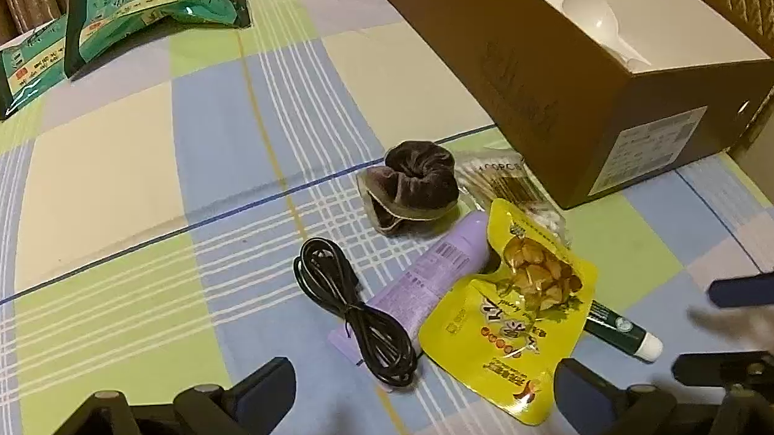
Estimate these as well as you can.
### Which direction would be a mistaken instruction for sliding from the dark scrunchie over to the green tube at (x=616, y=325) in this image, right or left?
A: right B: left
B

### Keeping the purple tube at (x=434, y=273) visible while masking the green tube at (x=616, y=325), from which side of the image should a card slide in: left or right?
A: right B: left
A

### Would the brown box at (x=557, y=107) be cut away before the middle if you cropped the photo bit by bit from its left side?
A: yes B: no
B

